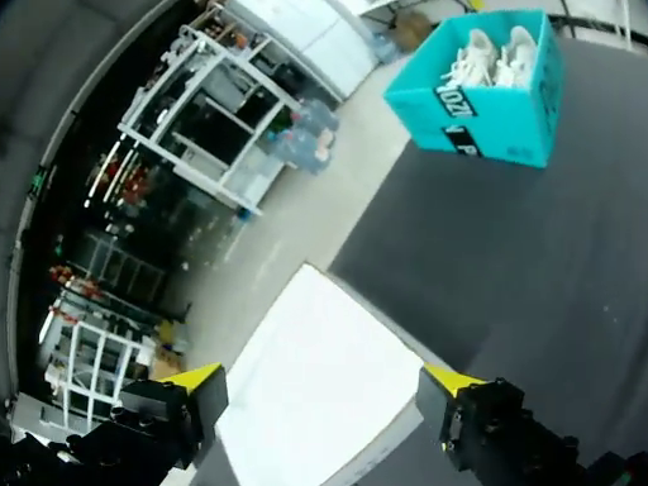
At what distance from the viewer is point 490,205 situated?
36.9 centimetres

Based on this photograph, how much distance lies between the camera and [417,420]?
273 millimetres

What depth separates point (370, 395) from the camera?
260 millimetres

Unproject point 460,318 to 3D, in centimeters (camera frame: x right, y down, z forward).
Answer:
(18.9, 10.1, 32.6)

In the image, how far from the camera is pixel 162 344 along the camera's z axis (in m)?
2.515

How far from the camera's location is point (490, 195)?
14.82 inches

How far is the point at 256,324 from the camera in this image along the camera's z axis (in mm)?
1958

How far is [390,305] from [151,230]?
447.0 cm

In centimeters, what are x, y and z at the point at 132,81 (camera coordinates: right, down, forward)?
(-184.1, -163.5, 174.0)

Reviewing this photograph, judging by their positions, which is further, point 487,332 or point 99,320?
point 99,320

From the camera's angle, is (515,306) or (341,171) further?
(341,171)

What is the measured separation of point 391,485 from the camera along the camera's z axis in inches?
9.88

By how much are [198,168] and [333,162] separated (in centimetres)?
137.2

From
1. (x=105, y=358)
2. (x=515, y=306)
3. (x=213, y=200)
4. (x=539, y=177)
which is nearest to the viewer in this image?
(x=515, y=306)

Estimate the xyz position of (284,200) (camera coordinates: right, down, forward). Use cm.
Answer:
(-38.8, -41.8, 258.1)

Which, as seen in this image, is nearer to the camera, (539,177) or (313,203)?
(539,177)

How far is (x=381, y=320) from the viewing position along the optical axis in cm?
33.4

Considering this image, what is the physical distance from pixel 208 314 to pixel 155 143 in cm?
183.6

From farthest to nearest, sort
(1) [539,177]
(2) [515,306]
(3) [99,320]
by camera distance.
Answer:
1. (3) [99,320]
2. (1) [539,177]
3. (2) [515,306]

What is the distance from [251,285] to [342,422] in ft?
6.957

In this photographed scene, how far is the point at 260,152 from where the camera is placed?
108.19 inches

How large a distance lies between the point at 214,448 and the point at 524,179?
3.058 feet

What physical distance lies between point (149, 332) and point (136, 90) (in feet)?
8.717
